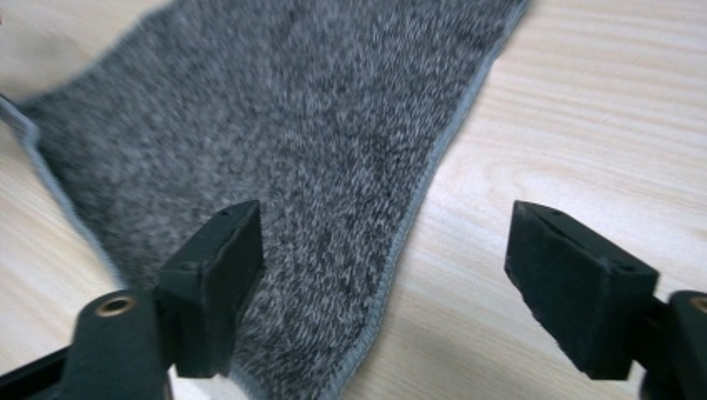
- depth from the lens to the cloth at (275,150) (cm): 19.7
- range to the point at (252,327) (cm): 15.5
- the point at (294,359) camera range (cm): 14.6
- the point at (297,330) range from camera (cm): 15.1
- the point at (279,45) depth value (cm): 23.7
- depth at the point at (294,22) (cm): 24.6
